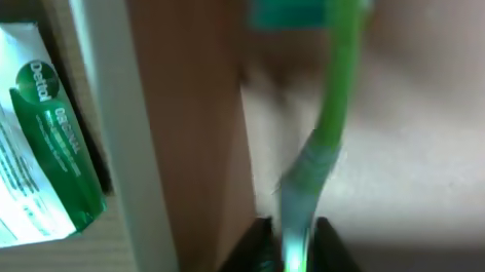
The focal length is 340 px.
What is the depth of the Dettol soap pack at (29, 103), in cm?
13.3
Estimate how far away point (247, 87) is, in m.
0.14
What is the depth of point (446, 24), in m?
0.13
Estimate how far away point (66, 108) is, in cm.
13.8
